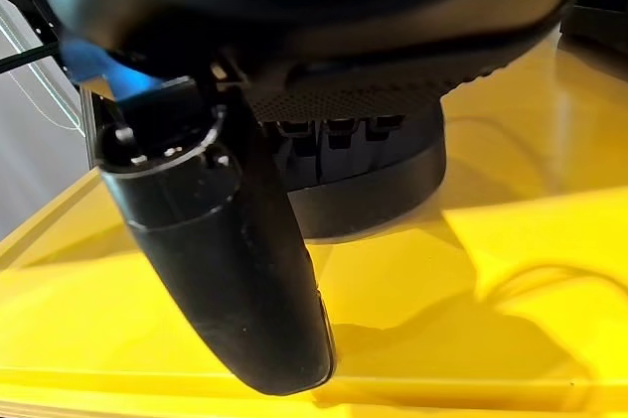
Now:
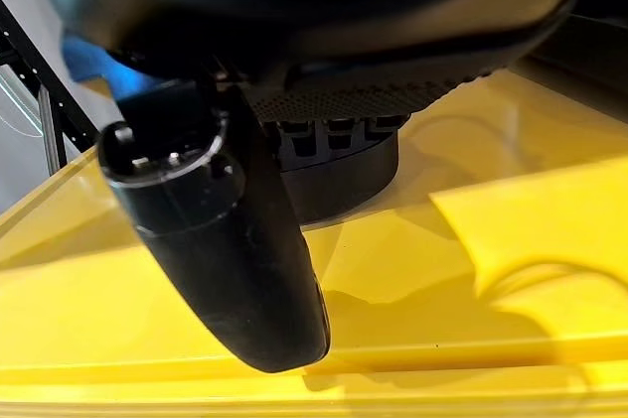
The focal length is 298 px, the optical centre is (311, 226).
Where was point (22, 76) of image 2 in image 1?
[64, 69]
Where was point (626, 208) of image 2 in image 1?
out of view
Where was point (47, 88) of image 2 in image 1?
hidden
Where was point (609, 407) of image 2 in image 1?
out of view
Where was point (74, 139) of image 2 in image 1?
hidden
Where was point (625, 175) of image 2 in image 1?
out of view
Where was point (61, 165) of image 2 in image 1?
hidden
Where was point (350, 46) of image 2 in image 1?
on the gripper
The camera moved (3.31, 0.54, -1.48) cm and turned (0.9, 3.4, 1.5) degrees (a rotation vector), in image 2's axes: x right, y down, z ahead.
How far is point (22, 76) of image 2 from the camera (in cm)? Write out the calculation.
In image 1: (64, 69)
Lens distortion: small
With the camera's turn undone = (64, 69) rotated by (-0.9, -3.4, -1.5) degrees = (31, 74)
Parallax in x = 31 - 22 = 9 px, too small to triangulate
Depth ≈ 48.3 cm
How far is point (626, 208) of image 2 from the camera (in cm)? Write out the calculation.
In image 1: out of view, so can't triangulate
Depth ≈ 13.0 cm
